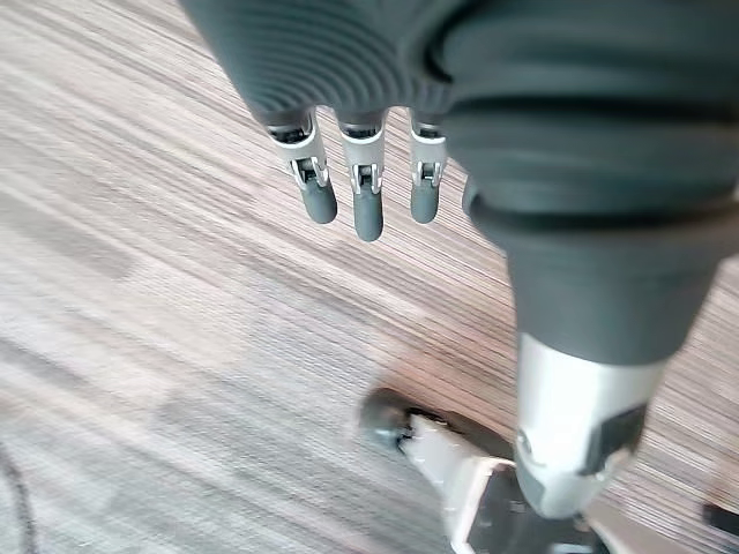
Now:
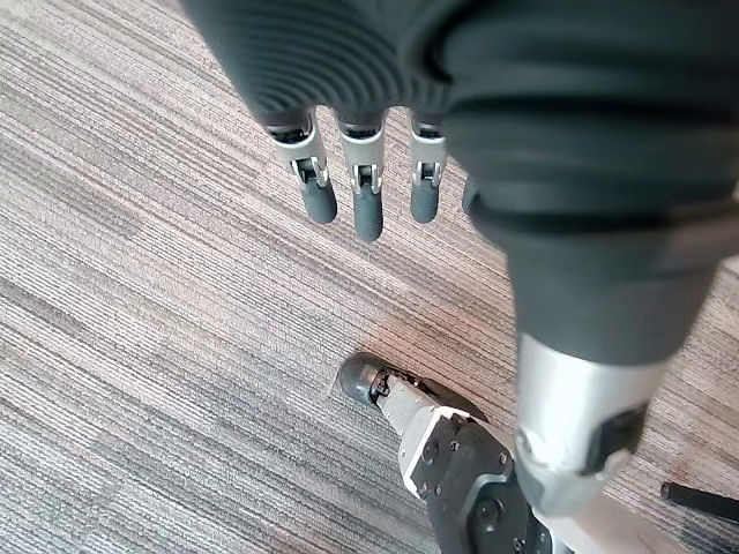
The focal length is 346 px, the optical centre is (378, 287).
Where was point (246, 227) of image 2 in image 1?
[245, 259]
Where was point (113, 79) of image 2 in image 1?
[85, 101]
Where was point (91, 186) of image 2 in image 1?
[74, 225]
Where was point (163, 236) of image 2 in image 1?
[157, 275]
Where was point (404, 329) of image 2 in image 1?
[423, 359]
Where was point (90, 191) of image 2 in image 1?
[73, 231]
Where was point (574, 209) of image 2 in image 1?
on the gripper
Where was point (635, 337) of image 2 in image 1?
on the gripper
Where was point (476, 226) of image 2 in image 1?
on the gripper
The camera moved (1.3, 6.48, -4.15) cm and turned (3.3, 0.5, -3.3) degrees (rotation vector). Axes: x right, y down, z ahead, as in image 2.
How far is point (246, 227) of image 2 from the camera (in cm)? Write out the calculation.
Match in image 1: (245, 259)
Lens distortion: small
Without the rotation = (245, 259) rotated by (-3.3, -0.5, 3.3) degrees = (243, 271)
Disparity in y = 271 - 227 = 44 px
Pixels from centre = 271 - 287 = -16 px
Depth = (focal length × move down - pixels from centre × move ahead) / disparity = (346 × 6.48 - (-16) × (-4.15)) / 44 = (2242.08 - 66.4) / 44 = 2175.68 / 44 = 49.4 cm
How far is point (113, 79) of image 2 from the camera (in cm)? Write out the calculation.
Match in image 1: (85, 101)
Lens distortion: small
Without the rotation = (85, 101) rotated by (-3.3, -0.5, 3.3) degrees = (99, 109)
Disparity in y = 109 - 79 = 30 px
Pixels from centre = 109 - 287 = -178 px
Depth = (focal length × move down - pixels from centre × move ahead) / disparity = (346 × 6.48 - (-178) × (-4.15)) / 30 = (2242.08 - 738.7) / 30 = 1503.38 / 30 = 50.1 cm
